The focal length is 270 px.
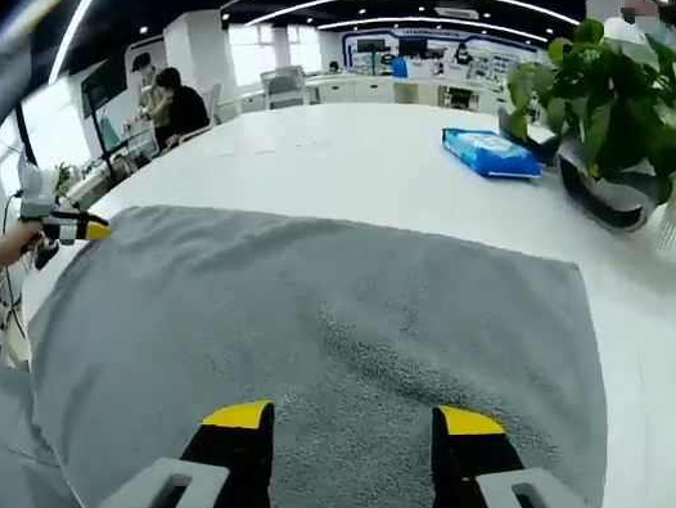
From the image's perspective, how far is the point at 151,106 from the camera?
5.004 feet

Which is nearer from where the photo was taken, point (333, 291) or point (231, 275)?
point (333, 291)

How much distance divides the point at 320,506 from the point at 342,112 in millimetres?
916

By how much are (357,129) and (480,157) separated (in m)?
0.334

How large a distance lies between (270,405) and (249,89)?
5369 mm

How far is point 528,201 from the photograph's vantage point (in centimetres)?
27.8

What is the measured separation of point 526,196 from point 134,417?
18.36 inches

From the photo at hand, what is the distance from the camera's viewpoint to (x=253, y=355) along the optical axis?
0.162 metres

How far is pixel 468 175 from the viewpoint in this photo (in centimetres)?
33.9

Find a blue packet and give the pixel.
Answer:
(492, 152)

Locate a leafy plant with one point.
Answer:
(613, 106)

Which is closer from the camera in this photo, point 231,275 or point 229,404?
point 229,404

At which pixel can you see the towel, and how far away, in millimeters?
[337,337], 166 millimeters

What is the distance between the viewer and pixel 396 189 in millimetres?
315

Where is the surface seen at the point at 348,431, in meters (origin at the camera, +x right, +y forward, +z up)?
(0.005, 0.118, -0.091)

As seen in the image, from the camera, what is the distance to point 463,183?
1.052 ft

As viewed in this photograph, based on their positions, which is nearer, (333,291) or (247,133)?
(333,291)

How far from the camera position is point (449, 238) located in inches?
9.15

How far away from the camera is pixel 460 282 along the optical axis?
19.0 cm

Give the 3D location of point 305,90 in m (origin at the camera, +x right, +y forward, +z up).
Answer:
(-0.348, 2.423, 1.694)
